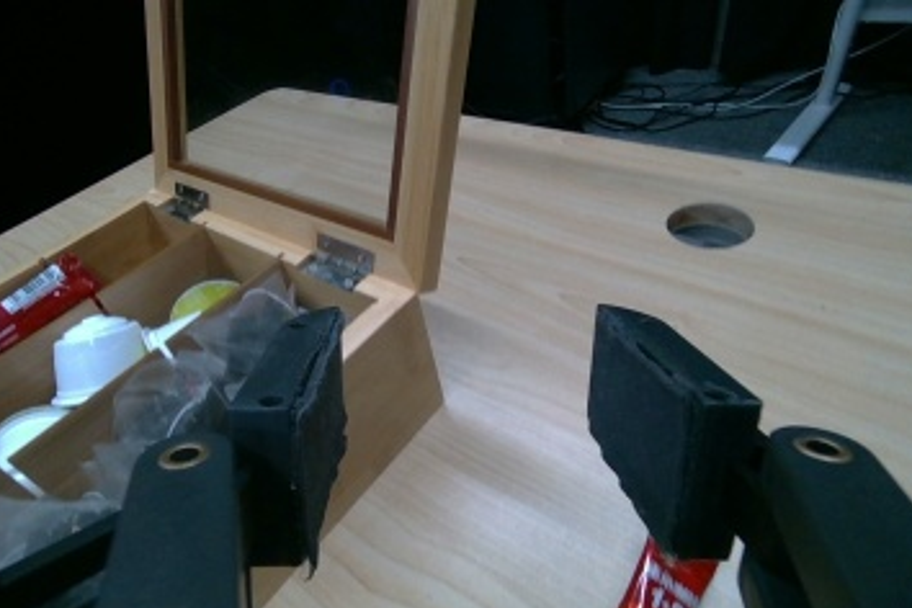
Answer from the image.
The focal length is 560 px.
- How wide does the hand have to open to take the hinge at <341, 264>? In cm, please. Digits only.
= 2
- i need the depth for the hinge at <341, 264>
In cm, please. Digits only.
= 26
